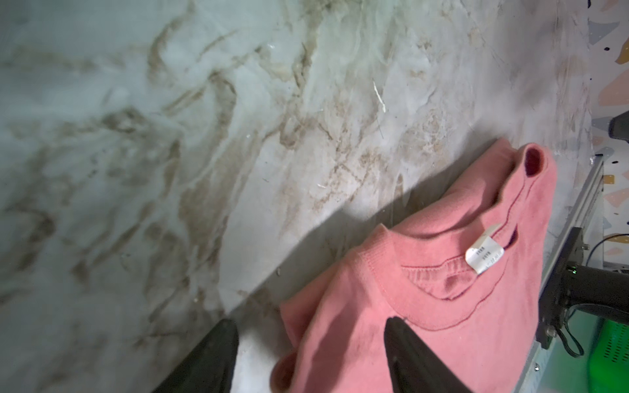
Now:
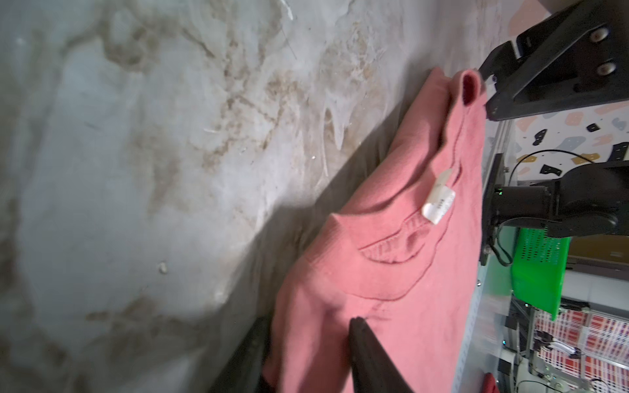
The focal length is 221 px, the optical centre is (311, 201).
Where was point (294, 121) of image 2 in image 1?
[374, 182]
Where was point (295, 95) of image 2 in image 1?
[378, 164]
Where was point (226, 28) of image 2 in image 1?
[342, 121]
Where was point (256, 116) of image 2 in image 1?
[350, 177]
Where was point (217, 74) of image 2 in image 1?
[332, 150]
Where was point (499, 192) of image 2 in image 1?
[573, 270]
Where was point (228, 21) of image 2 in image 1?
[345, 116]
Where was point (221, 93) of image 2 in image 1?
[332, 162]
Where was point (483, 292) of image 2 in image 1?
[542, 381]
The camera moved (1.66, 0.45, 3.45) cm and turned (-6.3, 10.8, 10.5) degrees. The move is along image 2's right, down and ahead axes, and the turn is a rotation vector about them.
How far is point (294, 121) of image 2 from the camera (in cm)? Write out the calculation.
Same point in image 1: (374, 182)
Lens distortion: small
With the camera's turn undone = (374, 182) rotated by (6.3, -10.8, -10.5) degrees = (325, 151)
Disparity in x = 325 - 294 = 31 px
Pixels from centre = 325 - 311 = 14 px
Depth = (focal length * move right - pixels from centre * move ahead) / disparity = (221 * 1.66 - 14 * 3.45) / 31 = (366.86 - 48.3) / 31 = 318.56 / 31 = 10.3 cm
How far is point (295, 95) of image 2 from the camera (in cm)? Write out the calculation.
Same point in image 1: (378, 164)
Lens distortion: small, but non-square pixels can throw off triangulation
Estimated depth ≈ 10.0 cm
